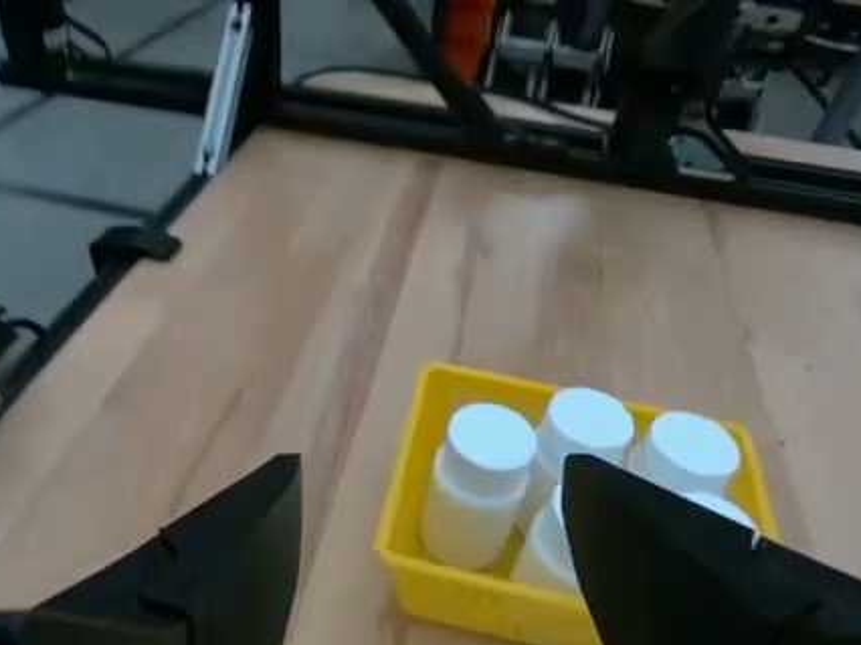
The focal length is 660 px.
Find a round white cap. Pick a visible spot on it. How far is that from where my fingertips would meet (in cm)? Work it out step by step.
Where the fingertips would meet: pixel (430, 479), depth ~ 10.9 cm
Round white cap: pixel (492, 443), depth ~ 26.5 cm
Forward = object depth - fingertip depth = 26.5 - 10.9 = 15.6 cm
Right of the fingertips ~ 4.0 cm
Down from the fingertips ~ 1.2 cm
Straight-line distance = sqrt(forward**2 + right**2 + down**2) = sqrt(15.6**2 + 4.0**2 + 1.2**2) = 16.1 cm
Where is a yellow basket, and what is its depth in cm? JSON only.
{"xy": [469, 599], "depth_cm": 25.7}
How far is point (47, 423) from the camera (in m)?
0.35
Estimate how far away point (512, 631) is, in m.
0.27
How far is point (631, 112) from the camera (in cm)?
57.0
